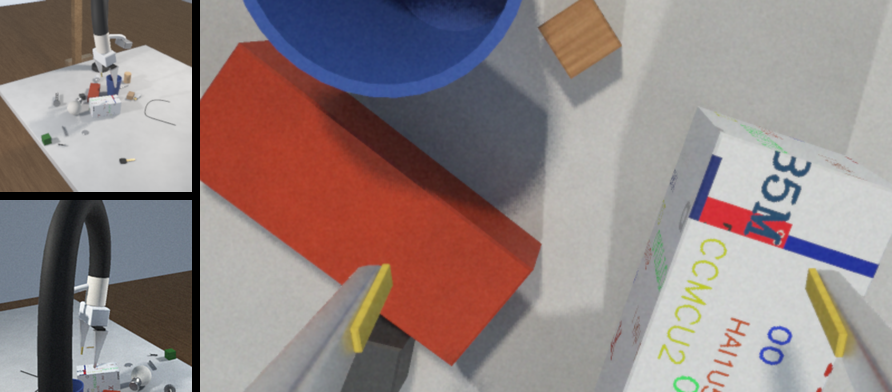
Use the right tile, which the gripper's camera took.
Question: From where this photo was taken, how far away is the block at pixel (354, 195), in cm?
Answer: 22.6 centimetres

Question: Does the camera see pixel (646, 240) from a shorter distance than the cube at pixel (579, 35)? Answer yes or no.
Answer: No

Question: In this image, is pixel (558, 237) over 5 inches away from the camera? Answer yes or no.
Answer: Yes

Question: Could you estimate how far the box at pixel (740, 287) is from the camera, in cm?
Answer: 19.3 centimetres

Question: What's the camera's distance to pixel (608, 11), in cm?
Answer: 23.1 centimetres

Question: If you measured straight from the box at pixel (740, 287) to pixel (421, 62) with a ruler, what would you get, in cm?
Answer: 10.5 centimetres

